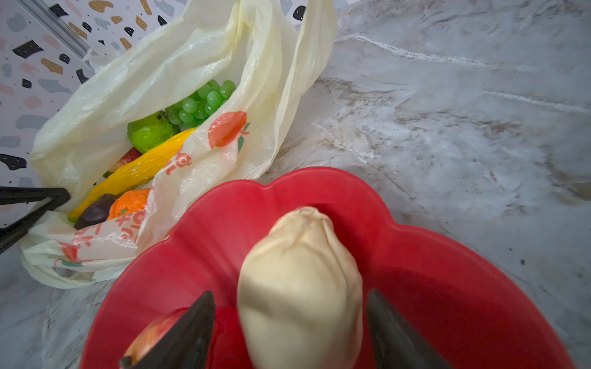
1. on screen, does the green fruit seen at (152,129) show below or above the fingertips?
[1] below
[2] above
[2] above
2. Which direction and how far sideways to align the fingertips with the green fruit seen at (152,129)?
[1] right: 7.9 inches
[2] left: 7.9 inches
[2] left: 7.9 inches
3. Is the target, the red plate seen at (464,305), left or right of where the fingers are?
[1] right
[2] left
[1] right
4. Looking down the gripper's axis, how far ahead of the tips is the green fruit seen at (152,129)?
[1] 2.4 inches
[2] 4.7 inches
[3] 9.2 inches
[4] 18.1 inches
[3] 9.2 inches
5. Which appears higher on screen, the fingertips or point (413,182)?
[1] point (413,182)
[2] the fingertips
[1] point (413,182)
